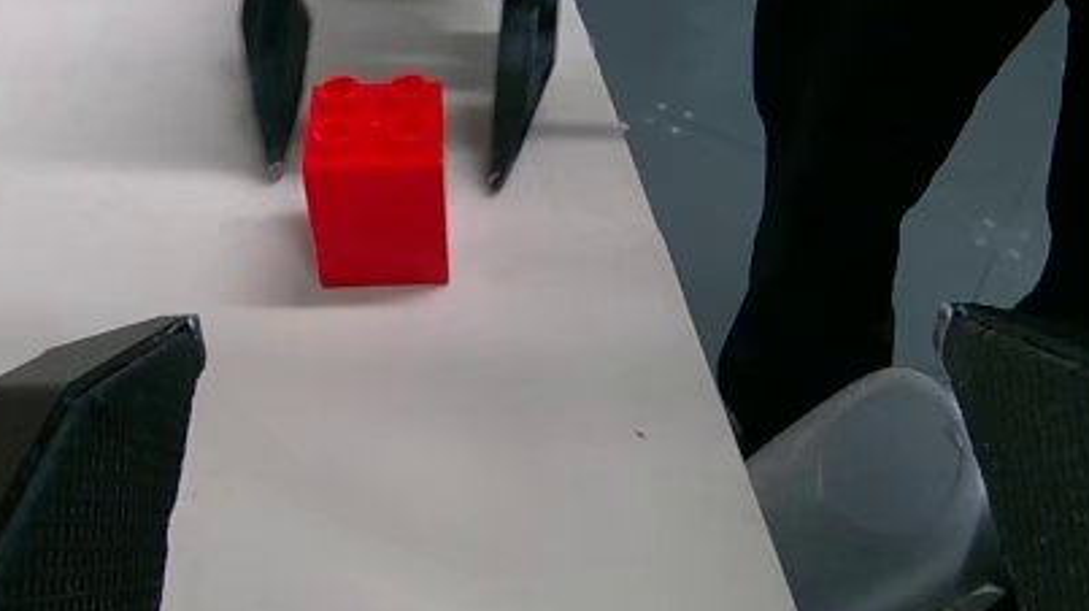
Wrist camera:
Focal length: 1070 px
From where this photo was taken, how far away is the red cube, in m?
0.222 meters
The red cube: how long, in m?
0.045 meters
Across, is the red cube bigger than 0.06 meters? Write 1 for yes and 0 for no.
0
